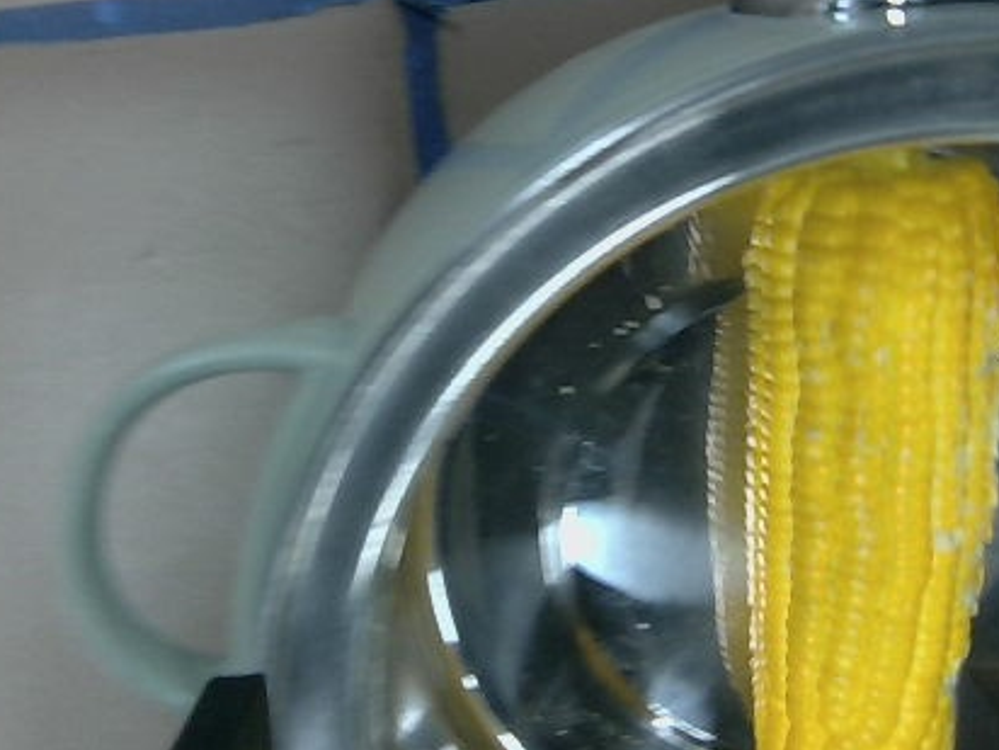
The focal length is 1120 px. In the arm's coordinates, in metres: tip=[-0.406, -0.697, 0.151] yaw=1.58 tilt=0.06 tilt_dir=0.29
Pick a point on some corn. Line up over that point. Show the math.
Corn: pixel (878, 253)
Where the gripper would land: (563, 454)
Error right in the picture ≈ 0.055 m
Error up in the picture ≈ 0.056 m
Picture right, in the arm's axes = (cos(yaw), sin(yaw)) = (cos(1.58), sin(1.58)) = (-0.009, 1.000)
Picture up, in the arm's axes = (-sin(yaw), cos(yaw)) = (-1.000, -0.009)
Move = error right × picture right + error up × picture up = 0.055 × (-0.009, 1.000) + 0.056 × (-1.000, -0.009) = (-0.056, 0.054) m
New position = tip + move = (-0.406, -0.697) + (-0.056, 0.054) = (-0.462, -0.643) m
Length of the move = √((-0.056)² + 0.054²) = 0.078 m
Lined up before moving (within 0.02 m)? 0.078 ≥ 0.02, so no
